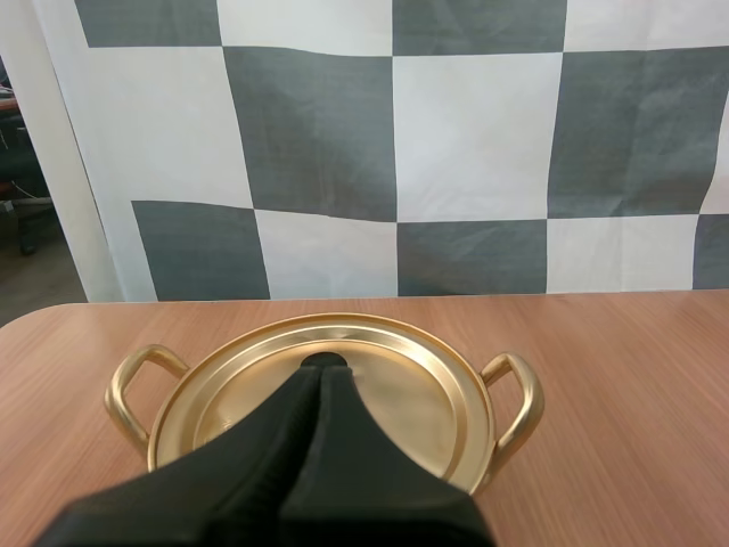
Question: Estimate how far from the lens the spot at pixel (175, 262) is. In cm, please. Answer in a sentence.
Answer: From the lens, the spot at pixel (175, 262) is about 53.0 cm away.

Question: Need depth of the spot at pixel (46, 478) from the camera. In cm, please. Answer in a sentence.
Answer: The spot at pixel (46, 478) lies at roughly 27.6 cm from the camera.

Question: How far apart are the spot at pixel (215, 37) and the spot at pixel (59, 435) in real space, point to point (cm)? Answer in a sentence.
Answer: The spot at pixel (59, 435) lies at a distance from the spot at pixel (215, 37) of about 34.9 cm.

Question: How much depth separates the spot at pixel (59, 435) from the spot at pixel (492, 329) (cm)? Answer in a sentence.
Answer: Compared with the spot at pixel (59, 435), the spot at pixel (492, 329) is farther from the lens by 10.4 cm.

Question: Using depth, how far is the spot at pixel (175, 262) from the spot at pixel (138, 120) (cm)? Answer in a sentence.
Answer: The spot at pixel (175, 262) and the spot at pixel (138, 120) are 16.5 cm apart.

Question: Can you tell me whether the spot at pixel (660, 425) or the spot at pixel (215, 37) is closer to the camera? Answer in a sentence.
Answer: Out of the spot at pixel (660, 425) and the spot at pixel (215, 37), closest to the camera is the spot at pixel (660, 425).

